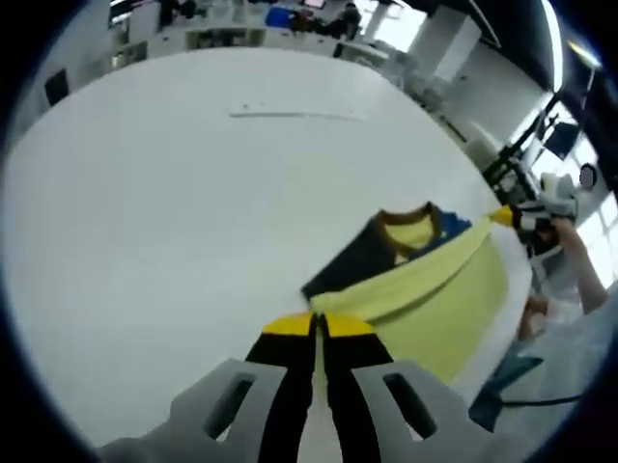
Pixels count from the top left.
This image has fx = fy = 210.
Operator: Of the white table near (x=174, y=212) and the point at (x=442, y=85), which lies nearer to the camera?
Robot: The white table near (x=174, y=212), by the look of it.
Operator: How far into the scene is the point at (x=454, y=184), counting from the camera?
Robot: 15.3 in from the camera.
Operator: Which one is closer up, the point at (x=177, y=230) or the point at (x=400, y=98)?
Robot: The point at (x=177, y=230) is the nearer one.
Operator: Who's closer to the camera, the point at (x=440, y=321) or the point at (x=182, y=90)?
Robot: The point at (x=440, y=321), I think.
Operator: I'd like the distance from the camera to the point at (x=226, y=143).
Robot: I'd estimate 9.5 in.
